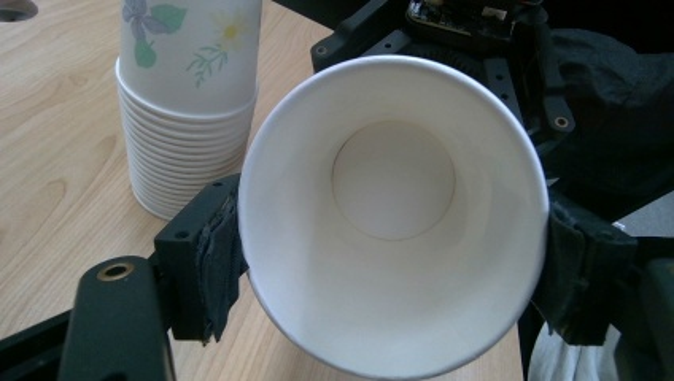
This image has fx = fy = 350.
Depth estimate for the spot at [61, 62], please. ~28.7 cm.
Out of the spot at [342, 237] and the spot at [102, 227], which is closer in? The spot at [342, 237].
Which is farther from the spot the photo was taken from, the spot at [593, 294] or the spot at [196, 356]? The spot at [196, 356].
